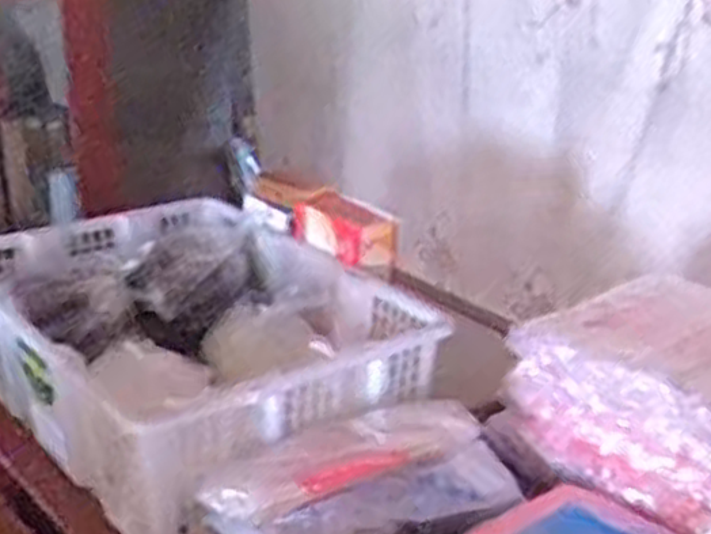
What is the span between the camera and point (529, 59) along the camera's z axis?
5.820ft

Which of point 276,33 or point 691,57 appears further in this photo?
point 276,33

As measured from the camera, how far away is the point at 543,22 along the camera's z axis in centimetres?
171.7

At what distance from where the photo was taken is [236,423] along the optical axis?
0.808 metres

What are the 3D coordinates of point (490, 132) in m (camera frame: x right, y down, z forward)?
(0.265, -0.263, 1.945)

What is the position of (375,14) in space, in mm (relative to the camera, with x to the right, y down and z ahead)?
(40, -511, 2017)

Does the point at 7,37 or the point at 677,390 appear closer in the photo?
the point at 677,390

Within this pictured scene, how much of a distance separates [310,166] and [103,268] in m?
1.327

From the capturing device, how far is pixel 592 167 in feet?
5.787

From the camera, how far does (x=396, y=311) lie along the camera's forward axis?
1.003 meters

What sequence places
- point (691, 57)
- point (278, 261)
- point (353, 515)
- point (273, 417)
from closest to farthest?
1. point (353, 515)
2. point (273, 417)
3. point (278, 261)
4. point (691, 57)

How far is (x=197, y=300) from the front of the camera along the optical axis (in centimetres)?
106.4

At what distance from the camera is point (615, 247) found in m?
1.754

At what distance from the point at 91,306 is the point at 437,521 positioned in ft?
1.417

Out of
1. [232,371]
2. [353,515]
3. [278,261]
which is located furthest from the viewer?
[278,261]

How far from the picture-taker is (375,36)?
204.9cm

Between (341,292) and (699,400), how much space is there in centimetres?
41.5

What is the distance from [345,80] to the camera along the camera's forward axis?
7.149 ft

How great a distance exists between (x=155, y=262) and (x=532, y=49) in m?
0.949

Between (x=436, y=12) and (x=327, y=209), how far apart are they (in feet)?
3.031

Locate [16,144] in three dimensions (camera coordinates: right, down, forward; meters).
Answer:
(-0.588, -0.212, 1.735)

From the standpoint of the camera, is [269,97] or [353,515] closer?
[353,515]

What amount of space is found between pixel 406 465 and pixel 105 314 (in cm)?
37.0
